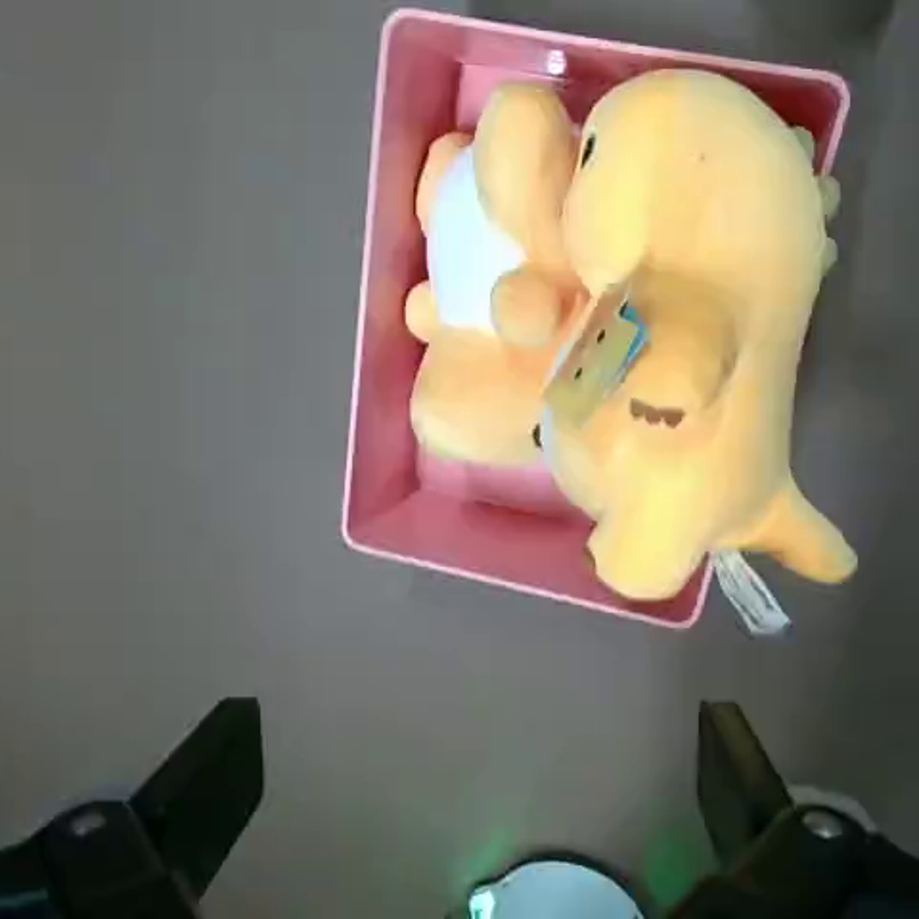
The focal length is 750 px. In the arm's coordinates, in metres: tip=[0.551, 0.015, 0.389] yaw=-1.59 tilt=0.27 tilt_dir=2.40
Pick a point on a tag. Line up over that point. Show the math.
Tag: at (596, 366)
Spot straight below the gripper: (590, 445)
Offset right in the image: about 0.002 m
Offset up in the image: about 0.037 m
Image right, in the arm's axes = (cos(yaw), sin(yaw)) = (cos(-1.59), sin(-1.59)) = (-0.019, -1.000)
Image up, in the arm's axes = (-sin(yaw), cos(yaw)) = (1.000, -0.019)
Move = offset right * image right + offset up * image up = 0.002 * (-0.019, -1.000) + 0.037 * (1.000, -0.019) = (0.037, -0.003) m
Target = tip + move = (0.551, 0.015) + (0.037, -0.003) = (0.588, 0.012) m
Length of the move = sqrt(0.037^2 + (-0.003)^2) = 0.037 m
Lined up before the move (within 0.02 m)? 0.037 >= 0.02, so no
